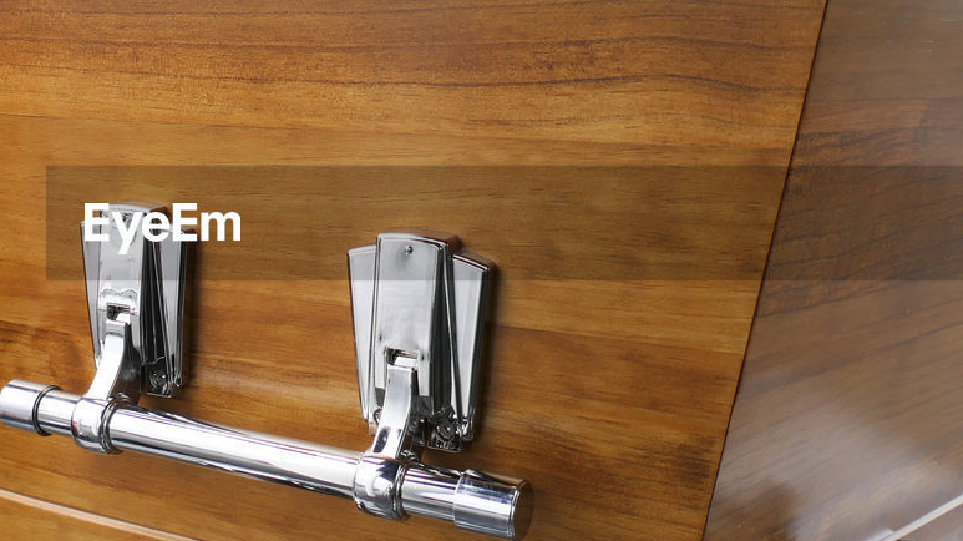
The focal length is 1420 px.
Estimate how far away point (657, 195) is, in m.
0.661
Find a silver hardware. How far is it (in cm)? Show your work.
Pixel: (300, 460)
Endpoints: (4, 389), (472, 408)
Span in the image = √((472 − 4)² + (408 − 389)²) = 468 px
Actual span ≈ 23.7 cm
Distance = focal length × actual span ÷ span in the image = 1420 × 23.7 ÷ 468 = 71.9 cm
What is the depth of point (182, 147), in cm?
79.7
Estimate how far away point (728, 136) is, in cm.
64.2
